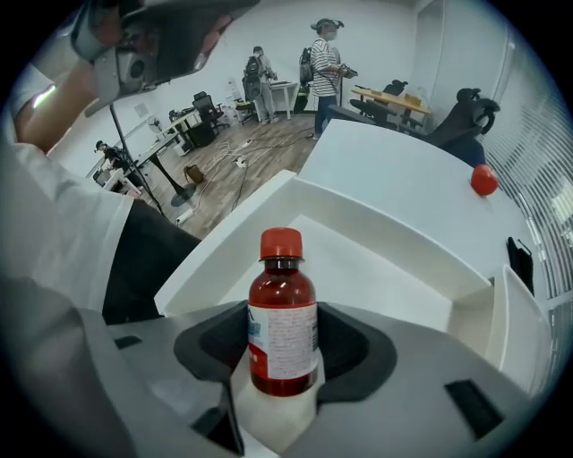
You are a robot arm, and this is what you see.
the point at <318, 343> depth from viewpoint - 8.2 centimeters
the point at <340, 219> camera distance - 13.0 centimeters
range the point at <192, 195> to the point at <267, 269> - 180.1 centimeters
estimated depth of the point at <267, 269> - 8.6 centimeters
measured depth of the point at <411, 231> - 8.3 centimeters
